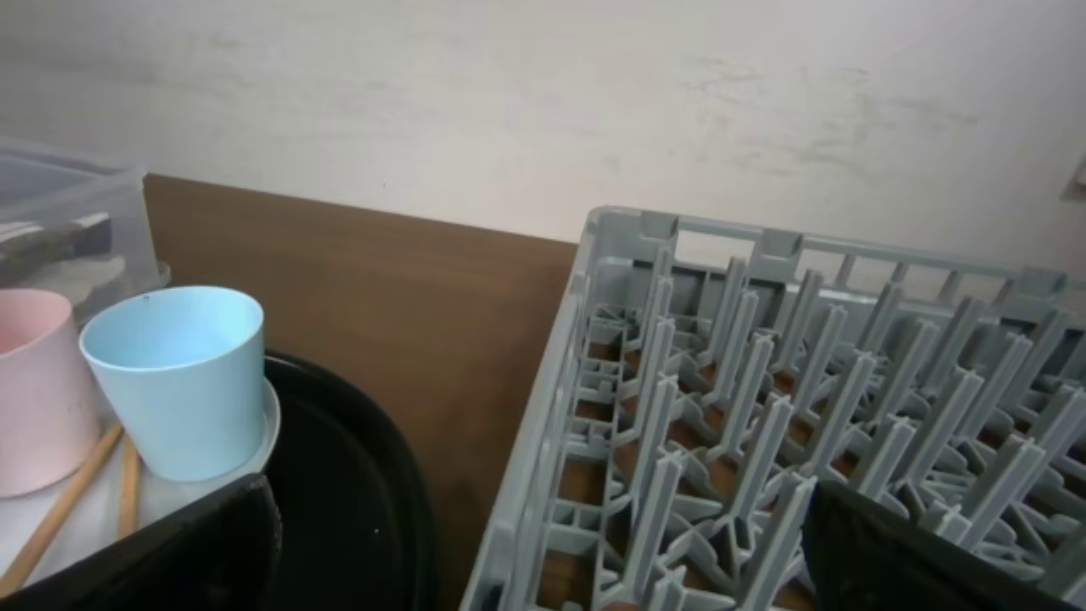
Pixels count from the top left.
1. For this image, determine the depth of the blue cup.
~29.6 centimeters.
2. Compute the norm of the vector from the plate at pixel (89, 532) to the blue cup at pixel (172, 347).
~9.5 centimeters.
3. I'm curious how long the blue cup is.
~9.9 centimeters.
